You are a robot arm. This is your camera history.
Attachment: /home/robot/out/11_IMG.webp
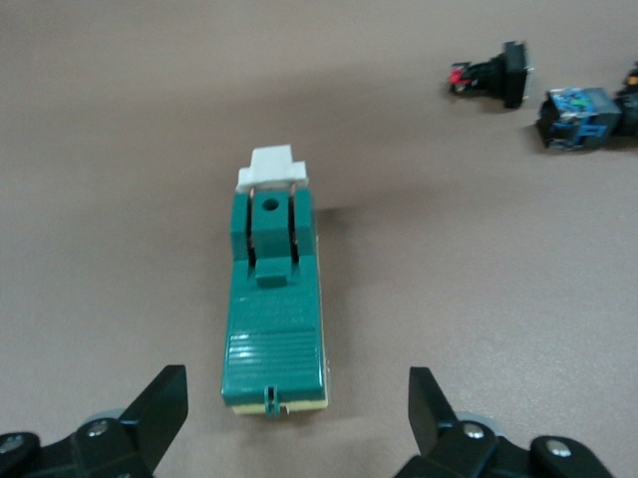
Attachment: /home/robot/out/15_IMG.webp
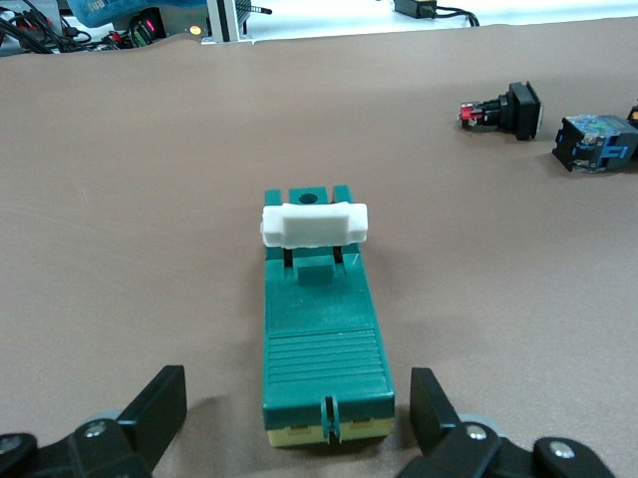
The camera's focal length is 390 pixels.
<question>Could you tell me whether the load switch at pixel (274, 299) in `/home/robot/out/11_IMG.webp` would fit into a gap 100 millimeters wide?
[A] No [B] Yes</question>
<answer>[B]</answer>
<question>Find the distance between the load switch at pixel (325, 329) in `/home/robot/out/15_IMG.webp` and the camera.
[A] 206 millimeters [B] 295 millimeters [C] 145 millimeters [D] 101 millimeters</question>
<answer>[C]</answer>
